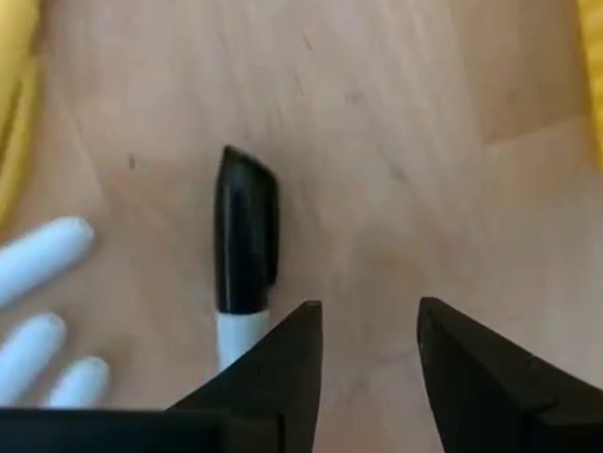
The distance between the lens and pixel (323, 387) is 0.12m.
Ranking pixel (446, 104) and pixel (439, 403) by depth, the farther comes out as pixel (446, 104).
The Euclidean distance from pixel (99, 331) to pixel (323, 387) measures 0.06m.
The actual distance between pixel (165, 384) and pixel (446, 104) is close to 0.10m.
